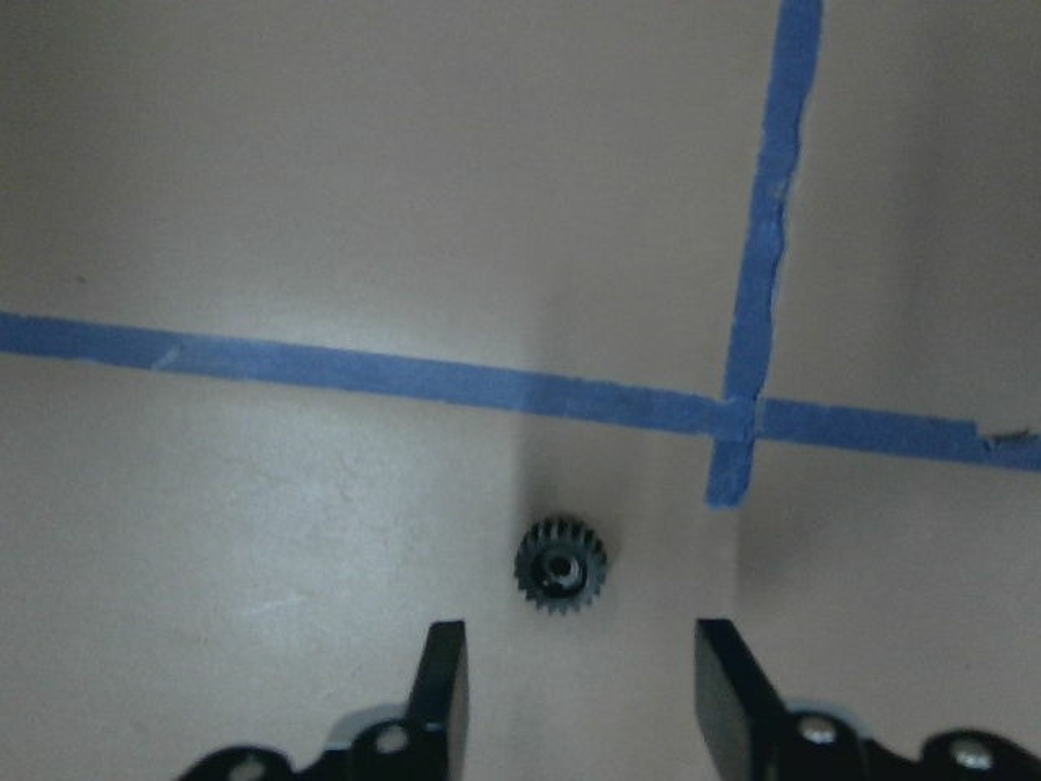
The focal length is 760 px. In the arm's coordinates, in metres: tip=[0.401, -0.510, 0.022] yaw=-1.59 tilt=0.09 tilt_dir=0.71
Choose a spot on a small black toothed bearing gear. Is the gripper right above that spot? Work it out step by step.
Small black toothed bearing gear: at (560, 567)
Spot straight below the gripper: (578, 618)
Error right in the picture ≈ -0.004 m
Error up in the picture ≈ 0.014 m
Picture right, in the arm's axes = (cos(yaw), sin(yaw)) = (cos(-1.59), sin(-1.59)) = (-0.019, -1.000)
Picture up, in the arm's axes = (-sin(yaw), cos(yaw)) = (1.000, -0.019)
Move = error right × picture right + error up × picture up = -0.004 × (-0.019, -1.000) + 0.014 × (1.000, -0.019) = (0.014, 0.004) m
Goal = tip + move = (0.401, -0.510) + (0.014, 0.004) = (0.415, -0.506) m
Length of the move = √(0.014² + 0.004²) = 0.015 m
Lined up (within 0.02 m)? 0.015 < 0.02, so yes
